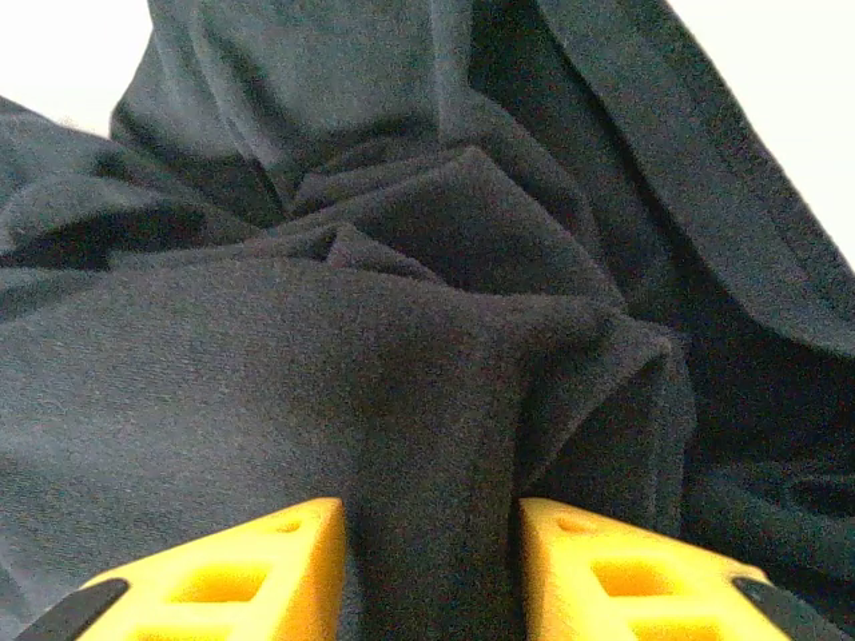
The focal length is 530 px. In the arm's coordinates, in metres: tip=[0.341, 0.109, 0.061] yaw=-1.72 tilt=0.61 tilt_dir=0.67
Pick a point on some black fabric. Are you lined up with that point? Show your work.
Black fabric: pixel (583, 341)
Where the gripper would land if lowered vertically: (431, 524)
Gap right in the image ≈ 0.025 m
Gap up in the image ≈ 0.033 m
Image right, in the arm's axes = (cos(yaw), sin(yaw)) = (cos(-1.72), sin(-1.72)) = (-0.149, -0.989)
Image up, in the arm's axes = (-sin(yaw), cos(yaw)) = (0.989, -0.149)
Move = gap right * image right + gap up * image up = 0.025 * (-0.149, -0.989) + 0.033 * (0.989, -0.149) = (0.029, -0.030) m
Goal = tip + move = (0.341, 0.109) + (0.029, -0.030) = (0.370, 0.079) m
Length of the move = sqrt(0.029^2 + (-0.030)^2) = 0.042 m
Lined up (within 0.02 m)? 0.042 >= 0.02, so no
